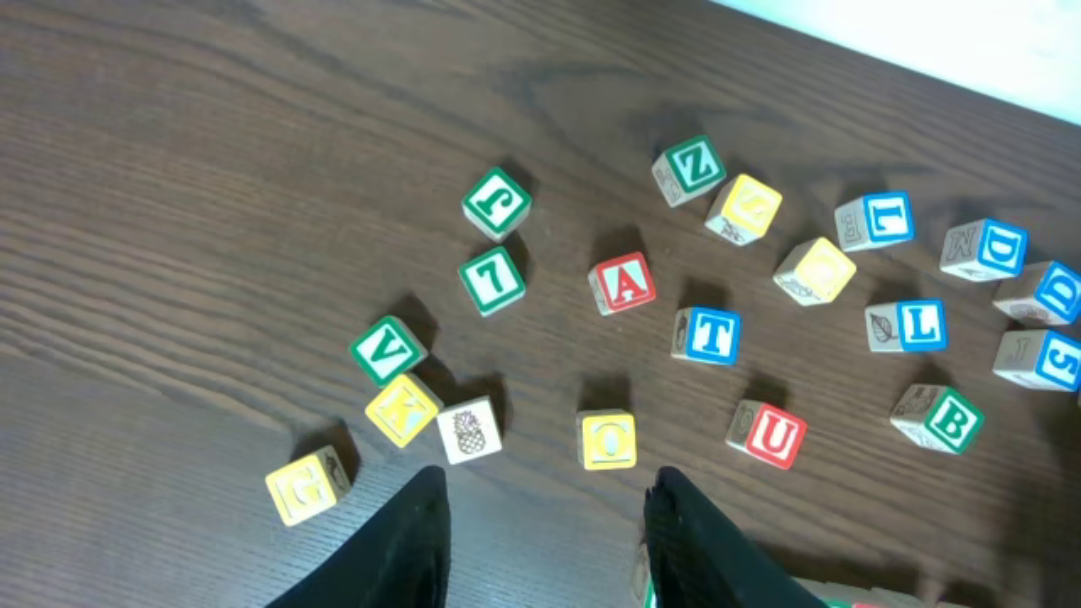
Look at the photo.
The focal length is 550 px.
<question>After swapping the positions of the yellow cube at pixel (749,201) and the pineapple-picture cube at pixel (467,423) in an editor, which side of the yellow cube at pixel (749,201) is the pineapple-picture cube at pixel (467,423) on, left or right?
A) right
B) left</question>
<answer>A)</answer>
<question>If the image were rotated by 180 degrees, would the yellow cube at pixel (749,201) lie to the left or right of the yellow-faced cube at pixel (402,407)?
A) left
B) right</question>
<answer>A)</answer>
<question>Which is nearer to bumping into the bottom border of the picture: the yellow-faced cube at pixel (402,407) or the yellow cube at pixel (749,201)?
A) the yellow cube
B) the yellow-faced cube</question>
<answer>B)</answer>
